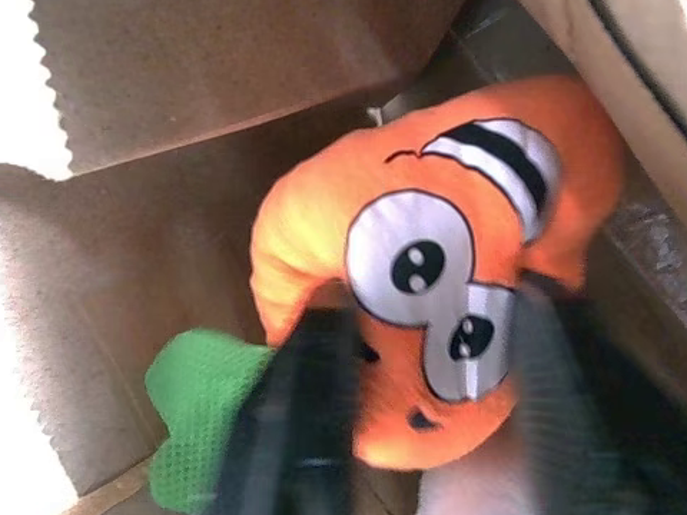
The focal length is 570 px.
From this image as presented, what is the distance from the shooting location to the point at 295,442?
70 mm

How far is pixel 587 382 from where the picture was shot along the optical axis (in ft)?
0.24

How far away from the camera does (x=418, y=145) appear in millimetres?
102

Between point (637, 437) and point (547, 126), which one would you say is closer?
point (637, 437)

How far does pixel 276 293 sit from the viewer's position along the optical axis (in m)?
0.12

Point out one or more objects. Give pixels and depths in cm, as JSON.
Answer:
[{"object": "orange carrot plush toy", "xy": [425, 229], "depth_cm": 9.7}]

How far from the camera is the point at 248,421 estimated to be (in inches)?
2.96

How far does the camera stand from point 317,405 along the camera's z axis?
75 millimetres

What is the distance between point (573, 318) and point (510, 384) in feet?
0.07

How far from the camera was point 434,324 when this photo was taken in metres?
0.10

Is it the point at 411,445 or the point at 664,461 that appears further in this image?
the point at 411,445

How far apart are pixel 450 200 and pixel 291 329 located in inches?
1.37

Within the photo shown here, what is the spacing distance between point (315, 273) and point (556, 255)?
4.8 centimetres

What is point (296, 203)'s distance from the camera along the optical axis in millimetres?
105

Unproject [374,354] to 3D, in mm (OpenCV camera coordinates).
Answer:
(6, 17, 100)

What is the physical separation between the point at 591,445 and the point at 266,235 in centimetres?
7.3

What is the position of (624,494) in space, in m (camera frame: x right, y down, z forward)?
(0.031, 0.026, 0.062)
